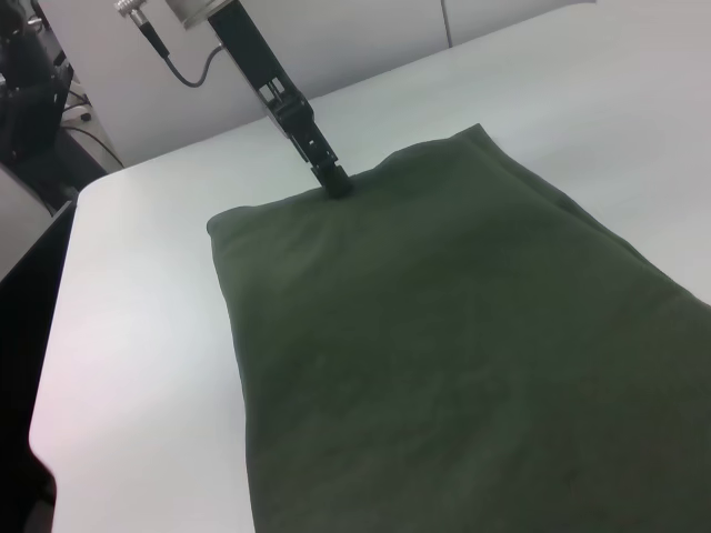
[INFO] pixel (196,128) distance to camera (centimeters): 76.2
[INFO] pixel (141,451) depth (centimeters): 37.0
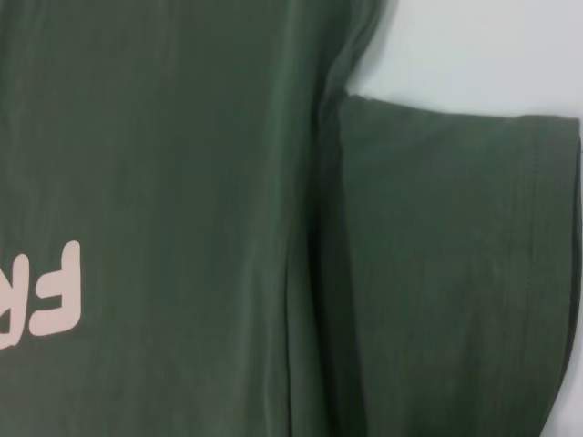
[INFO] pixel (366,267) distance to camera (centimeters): 22.3
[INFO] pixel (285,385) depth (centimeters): 22.4
